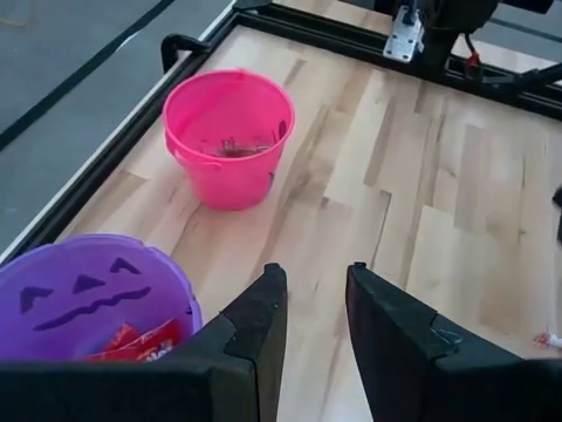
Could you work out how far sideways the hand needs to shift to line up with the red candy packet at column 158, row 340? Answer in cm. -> 13.2 cm left
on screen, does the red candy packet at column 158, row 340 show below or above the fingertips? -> below
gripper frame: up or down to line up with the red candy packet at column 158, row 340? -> down
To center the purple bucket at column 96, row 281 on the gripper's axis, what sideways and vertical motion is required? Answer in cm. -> 18.0 cm left, 11.9 cm down
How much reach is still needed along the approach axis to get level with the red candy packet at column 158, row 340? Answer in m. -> 0.206 m
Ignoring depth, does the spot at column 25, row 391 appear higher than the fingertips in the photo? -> no
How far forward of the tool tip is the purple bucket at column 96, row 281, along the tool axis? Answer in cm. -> 20.3 cm
